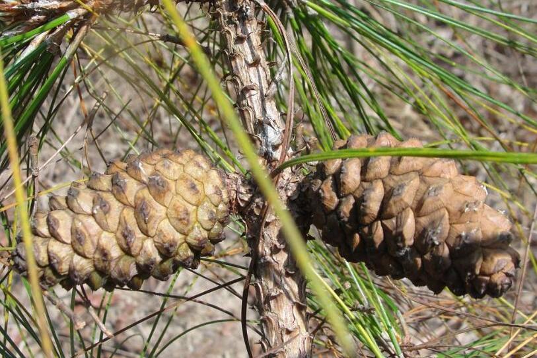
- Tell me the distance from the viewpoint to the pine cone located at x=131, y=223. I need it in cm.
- 34.3 cm
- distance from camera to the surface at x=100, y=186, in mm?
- 350 mm
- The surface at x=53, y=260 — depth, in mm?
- 330 mm
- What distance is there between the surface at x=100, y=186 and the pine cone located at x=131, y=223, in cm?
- 2.2 cm
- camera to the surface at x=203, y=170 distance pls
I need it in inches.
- 14.2 in
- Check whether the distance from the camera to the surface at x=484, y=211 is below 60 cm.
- yes
